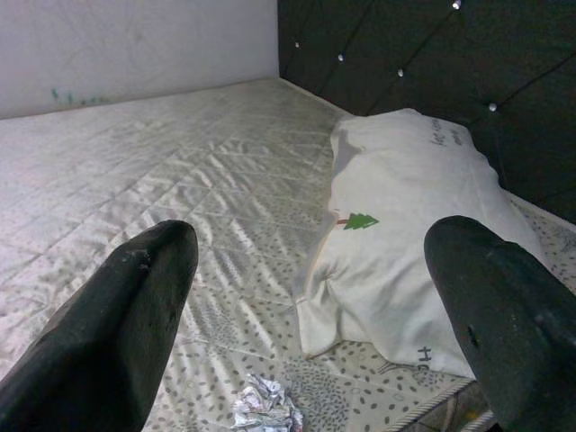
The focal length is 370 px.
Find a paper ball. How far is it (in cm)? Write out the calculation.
Position in the image: (266, 406)
Edge pixels: (234, 403), (292, 403)
Span in the image = 292 - 234 = 58 px
Physical span ≈ 7.2 cm
Depth = focal length * physical span / span in the image = 370 * 7.2 / 58 = 45.9 cm
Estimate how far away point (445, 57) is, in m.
0.871
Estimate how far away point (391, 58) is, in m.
1.013
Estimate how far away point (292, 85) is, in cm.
146.3
